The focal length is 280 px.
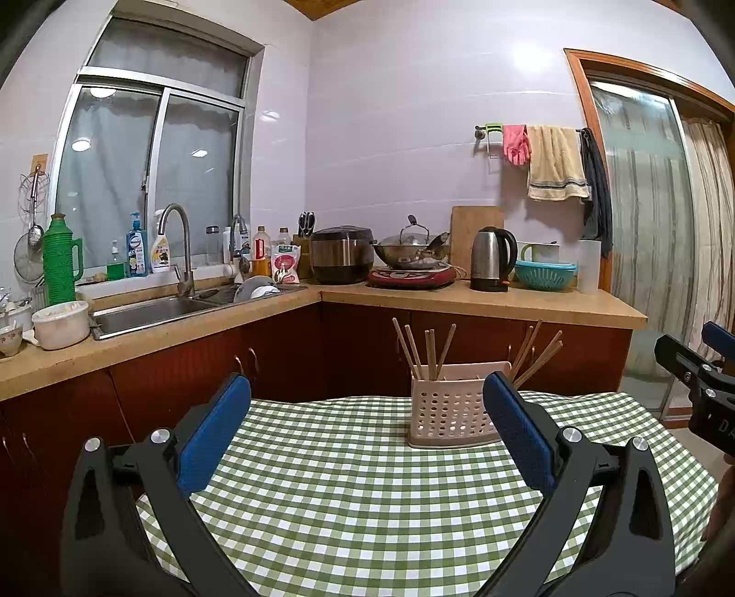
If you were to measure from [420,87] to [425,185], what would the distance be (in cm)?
62.2

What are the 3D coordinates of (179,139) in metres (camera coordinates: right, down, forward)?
(-1.041, -0.869, 1.127)

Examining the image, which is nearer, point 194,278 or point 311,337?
point 311,337

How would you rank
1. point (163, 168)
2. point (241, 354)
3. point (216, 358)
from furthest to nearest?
point (163, 168) > point (241, 354) > point (216, 358)

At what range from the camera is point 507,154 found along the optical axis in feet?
3.384

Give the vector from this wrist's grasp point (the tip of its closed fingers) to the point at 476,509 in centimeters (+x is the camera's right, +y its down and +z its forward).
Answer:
(15.8, 27.5, 17.4)

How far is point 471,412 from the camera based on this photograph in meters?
0.440

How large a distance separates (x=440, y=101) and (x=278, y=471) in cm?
169.4

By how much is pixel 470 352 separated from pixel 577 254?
2.614 feet

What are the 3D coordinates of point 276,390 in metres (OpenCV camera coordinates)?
(-0.309, 0.317, 0.888)

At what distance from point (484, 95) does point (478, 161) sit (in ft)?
1.313

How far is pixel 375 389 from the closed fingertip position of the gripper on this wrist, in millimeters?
964

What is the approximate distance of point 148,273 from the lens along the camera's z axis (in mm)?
954

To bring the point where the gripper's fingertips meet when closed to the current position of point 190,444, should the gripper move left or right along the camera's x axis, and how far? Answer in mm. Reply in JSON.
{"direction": "left", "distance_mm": 54}

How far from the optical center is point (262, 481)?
369mm

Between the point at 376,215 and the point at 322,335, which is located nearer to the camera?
the point at 322,335

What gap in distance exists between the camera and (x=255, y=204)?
143.8 centimetres

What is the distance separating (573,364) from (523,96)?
1295 mm

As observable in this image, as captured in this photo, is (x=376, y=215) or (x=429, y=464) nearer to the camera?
(x=429, y=464)

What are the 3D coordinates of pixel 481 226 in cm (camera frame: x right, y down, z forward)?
(54.1, -33.7, 125.2)

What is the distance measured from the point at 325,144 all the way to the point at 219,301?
1.247 metres

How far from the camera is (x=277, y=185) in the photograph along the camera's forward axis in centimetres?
156.5

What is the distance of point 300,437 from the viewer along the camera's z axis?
1.638 feet

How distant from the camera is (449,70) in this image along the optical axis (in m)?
1.167

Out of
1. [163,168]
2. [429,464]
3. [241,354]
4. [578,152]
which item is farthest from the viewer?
[163,168]

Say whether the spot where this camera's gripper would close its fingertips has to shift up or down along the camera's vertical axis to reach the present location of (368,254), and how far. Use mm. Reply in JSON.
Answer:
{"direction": "up", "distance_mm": 222}

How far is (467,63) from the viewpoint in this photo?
1.107m
